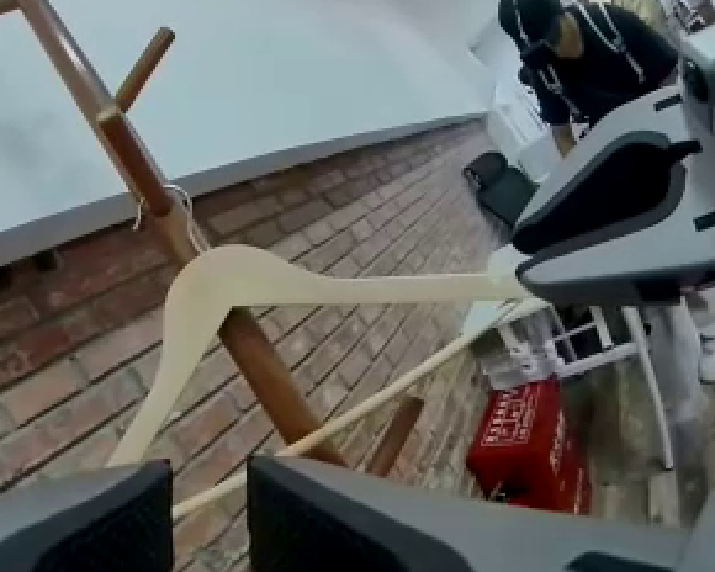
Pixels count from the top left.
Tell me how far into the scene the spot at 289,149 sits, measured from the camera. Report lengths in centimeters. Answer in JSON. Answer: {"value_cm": 73.7}
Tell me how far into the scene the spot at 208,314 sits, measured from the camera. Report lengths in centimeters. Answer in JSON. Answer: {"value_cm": 24.5}
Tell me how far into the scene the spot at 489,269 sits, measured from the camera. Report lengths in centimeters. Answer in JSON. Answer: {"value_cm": 168.0}
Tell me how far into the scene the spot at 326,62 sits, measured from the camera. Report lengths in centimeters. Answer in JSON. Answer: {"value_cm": 110.7}
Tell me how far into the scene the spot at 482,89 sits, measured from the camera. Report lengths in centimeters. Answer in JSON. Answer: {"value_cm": 360.2}
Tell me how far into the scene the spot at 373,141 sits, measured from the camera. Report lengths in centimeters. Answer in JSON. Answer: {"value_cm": 122.6}
